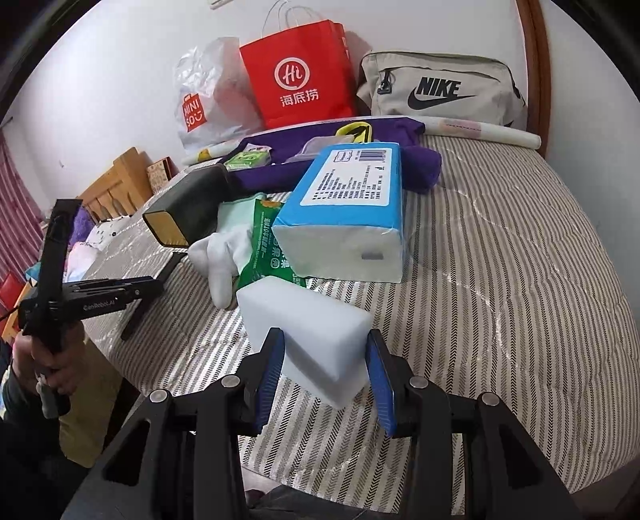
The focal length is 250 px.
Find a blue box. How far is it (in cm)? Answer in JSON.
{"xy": [339, 226], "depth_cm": 15.4}
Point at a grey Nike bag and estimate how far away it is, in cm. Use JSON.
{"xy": [403, 83], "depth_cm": 36.7}
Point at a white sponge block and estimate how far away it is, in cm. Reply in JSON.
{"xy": [325, 331], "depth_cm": 10.5}
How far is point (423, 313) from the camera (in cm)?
16.4
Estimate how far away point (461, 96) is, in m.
0.332
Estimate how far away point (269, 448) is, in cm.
12.2
